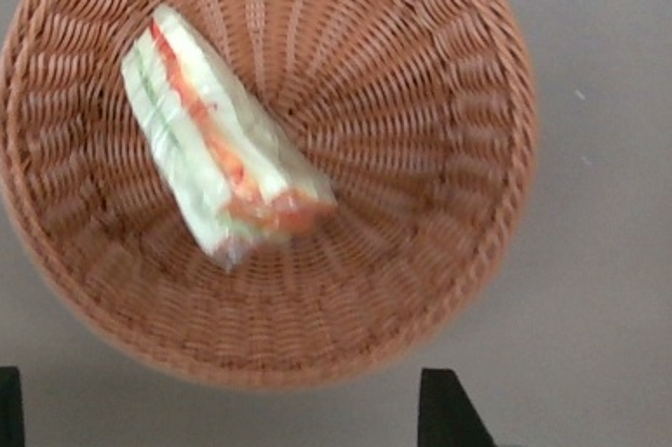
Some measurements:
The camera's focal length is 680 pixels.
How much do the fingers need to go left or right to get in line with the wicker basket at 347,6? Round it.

5 centimeters to the right

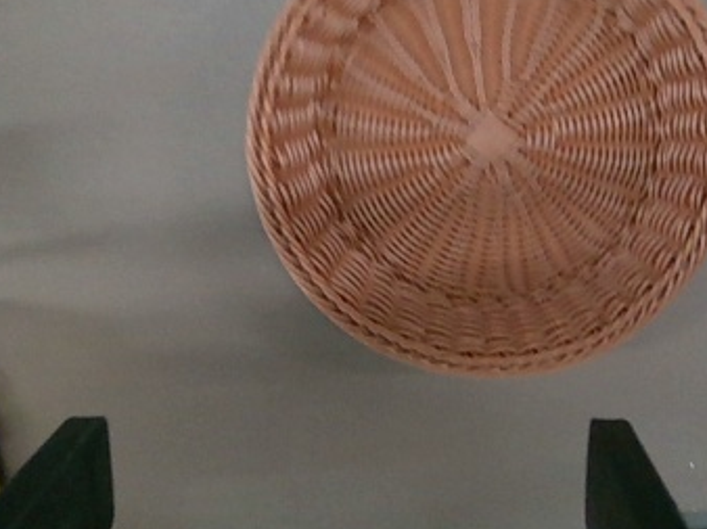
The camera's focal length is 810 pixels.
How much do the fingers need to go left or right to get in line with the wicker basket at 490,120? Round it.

6 centimeters to the right

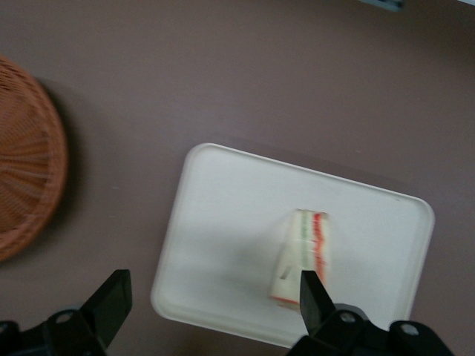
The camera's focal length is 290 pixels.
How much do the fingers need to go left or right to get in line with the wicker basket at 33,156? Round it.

28 centimeters to the left

